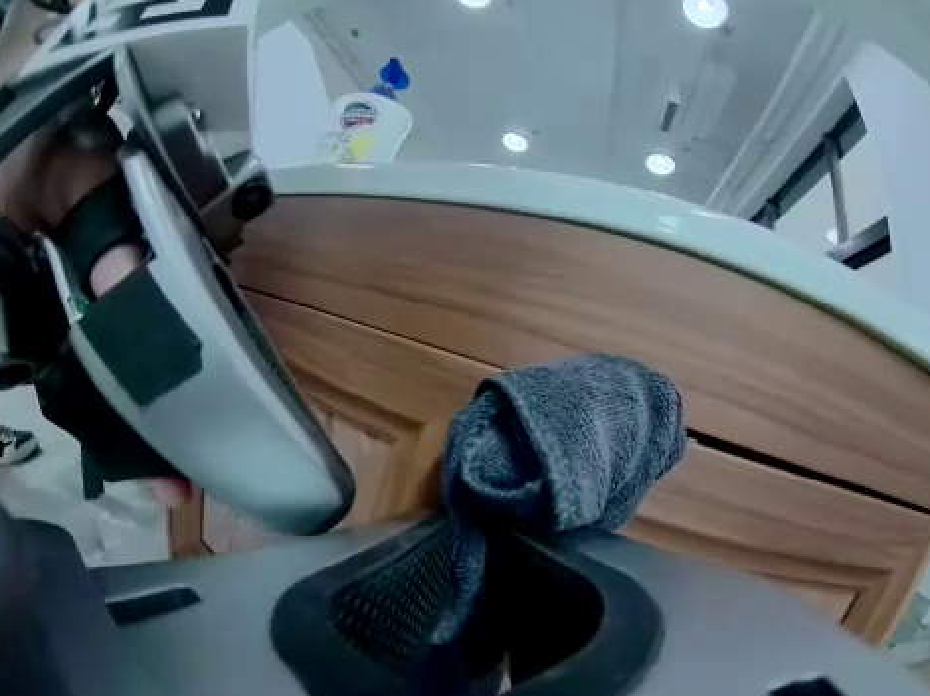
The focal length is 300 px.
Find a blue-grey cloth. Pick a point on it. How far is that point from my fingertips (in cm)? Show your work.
Where the fingertips would meet: at (462, 508), depth: about 10.7 cm
Blue-grey cloth: at (560, 445), depth: about 8.1 cm
Forward = object depth - fingertip depth = 8.1 - 10.7 = -2.6 cm
Right of the fingertips: about 3.0 cm
Down from the fingertips: about -3.1 cm
Straight-line distance = sqrt(forward^2 + right^2 + down^2) = sqrt((-2.6)^2 + 3.0^2 + (-3.1)^2) = 5.0 cm
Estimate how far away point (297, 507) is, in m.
0.06
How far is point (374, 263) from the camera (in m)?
0.15
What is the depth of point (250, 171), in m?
0.08
